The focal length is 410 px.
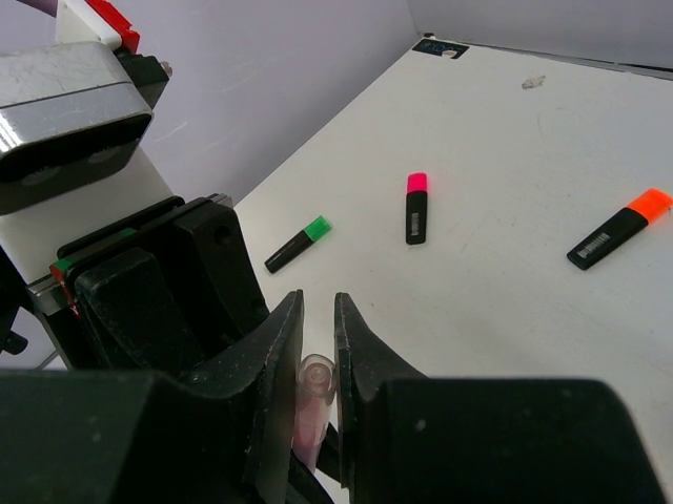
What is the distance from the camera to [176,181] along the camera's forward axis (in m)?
0.68

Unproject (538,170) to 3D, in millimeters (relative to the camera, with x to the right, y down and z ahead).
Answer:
(227, -99, 460)

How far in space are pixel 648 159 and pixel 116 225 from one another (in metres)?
0.49

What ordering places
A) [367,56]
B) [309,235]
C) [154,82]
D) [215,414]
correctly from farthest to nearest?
[367,56] → [309,235] → [154,82] → [215,414]

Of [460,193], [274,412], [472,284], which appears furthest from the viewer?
[460,193]

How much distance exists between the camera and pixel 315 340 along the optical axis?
46.6 centimetres

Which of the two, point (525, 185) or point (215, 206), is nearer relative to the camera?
point (215, 206)

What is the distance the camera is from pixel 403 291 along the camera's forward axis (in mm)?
452

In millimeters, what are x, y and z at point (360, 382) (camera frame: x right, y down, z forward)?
(4, 22, 71)

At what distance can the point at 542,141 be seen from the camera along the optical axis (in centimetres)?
48.0

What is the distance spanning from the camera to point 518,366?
0.36 meters

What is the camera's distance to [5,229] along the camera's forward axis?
123 mm

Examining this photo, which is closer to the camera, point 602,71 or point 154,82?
point 154,82

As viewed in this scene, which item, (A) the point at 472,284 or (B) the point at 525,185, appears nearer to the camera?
(A) the point at 472,284

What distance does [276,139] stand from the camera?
0.75 metres

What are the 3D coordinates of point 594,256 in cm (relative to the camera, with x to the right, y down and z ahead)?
(24.0, -0.1, 38.0)

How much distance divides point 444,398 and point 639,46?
0.65m

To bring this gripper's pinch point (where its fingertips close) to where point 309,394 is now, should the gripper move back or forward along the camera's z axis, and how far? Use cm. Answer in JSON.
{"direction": "back", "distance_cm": 3.4}

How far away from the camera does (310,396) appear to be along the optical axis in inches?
4.54

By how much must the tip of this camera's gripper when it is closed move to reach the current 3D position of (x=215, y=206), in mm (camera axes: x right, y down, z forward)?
(-39, -36, 3)

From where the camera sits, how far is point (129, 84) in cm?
11.2

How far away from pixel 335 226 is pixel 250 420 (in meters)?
0.49

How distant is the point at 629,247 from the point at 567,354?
0.12 m

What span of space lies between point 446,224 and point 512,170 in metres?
0.10

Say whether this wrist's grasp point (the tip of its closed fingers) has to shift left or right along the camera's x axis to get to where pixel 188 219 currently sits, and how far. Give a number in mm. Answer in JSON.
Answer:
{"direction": "left", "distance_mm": 46}

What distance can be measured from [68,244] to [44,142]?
4.2 cm

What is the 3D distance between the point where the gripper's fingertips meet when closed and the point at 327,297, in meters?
0.34
